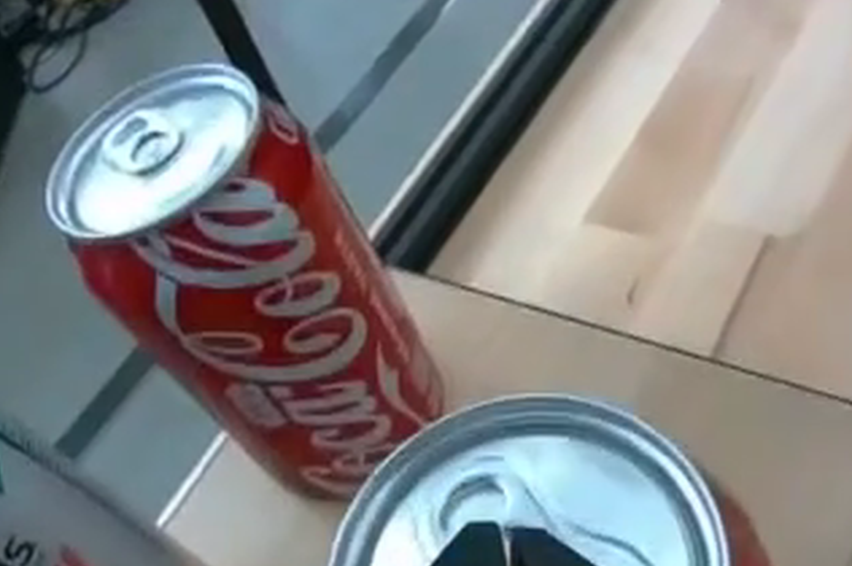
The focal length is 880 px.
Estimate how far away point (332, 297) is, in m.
0.210
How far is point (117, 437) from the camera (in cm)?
152.8
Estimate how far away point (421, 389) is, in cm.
25.7
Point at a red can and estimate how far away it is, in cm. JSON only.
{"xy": [222, 252], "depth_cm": 18.5}
